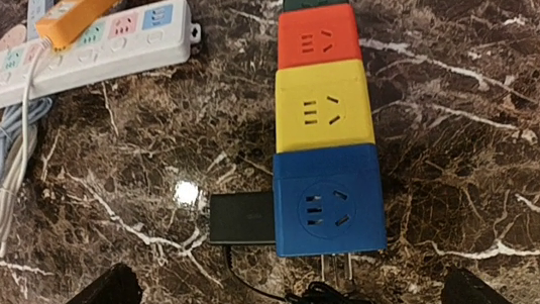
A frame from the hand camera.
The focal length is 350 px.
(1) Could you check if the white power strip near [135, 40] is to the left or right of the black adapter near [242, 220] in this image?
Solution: left
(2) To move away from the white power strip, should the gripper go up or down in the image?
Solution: down
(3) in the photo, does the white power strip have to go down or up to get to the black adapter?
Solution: down
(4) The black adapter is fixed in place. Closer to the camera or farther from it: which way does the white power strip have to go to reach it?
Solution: closer
